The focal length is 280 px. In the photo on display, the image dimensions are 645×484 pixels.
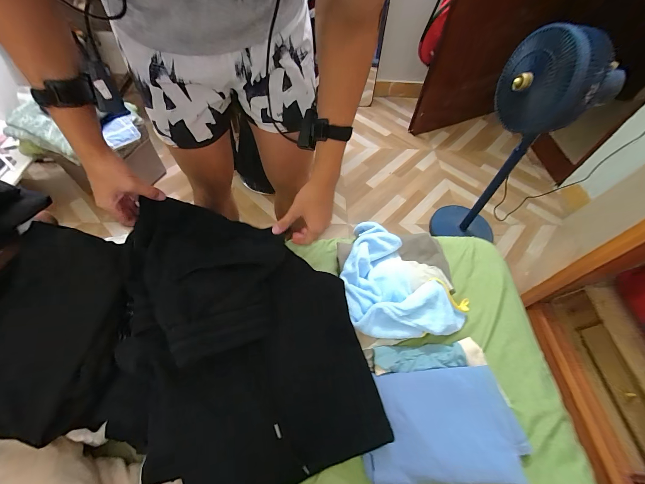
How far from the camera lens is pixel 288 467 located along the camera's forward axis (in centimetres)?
44.0

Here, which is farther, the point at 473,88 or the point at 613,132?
the point at 473,88

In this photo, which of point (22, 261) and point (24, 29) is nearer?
point (24, 29)

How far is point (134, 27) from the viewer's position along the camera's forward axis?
1.482 feet

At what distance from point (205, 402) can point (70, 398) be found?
0.189 m

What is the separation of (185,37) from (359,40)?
0.274m

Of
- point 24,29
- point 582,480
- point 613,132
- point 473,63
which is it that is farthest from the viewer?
point 473,63

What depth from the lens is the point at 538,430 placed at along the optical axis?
19.02 inches

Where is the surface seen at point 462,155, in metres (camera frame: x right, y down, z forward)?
(0.807, -0.497, 1.592)

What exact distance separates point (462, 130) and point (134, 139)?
175.1cm

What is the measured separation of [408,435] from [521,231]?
104.9cm

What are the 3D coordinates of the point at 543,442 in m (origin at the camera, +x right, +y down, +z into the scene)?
(0.380, 0.343, 0.475)

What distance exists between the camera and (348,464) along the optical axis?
48.1cm

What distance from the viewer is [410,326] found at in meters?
0.552

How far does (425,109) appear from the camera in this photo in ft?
5.122

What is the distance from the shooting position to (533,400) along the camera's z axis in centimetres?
50.3

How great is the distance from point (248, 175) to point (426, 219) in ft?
3.085

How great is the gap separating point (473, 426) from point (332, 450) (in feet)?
0.801

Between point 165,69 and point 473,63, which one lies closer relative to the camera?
point 165,69

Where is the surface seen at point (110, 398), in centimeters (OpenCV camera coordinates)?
(-31.0, 23.0, 40.6)

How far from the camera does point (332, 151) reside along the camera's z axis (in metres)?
0.480

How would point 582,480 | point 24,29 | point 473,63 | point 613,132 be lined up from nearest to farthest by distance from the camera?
1. point 24,29
2. point 582,480
3. point 613,132
4. point 473,63

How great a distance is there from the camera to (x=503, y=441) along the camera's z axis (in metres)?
0.459
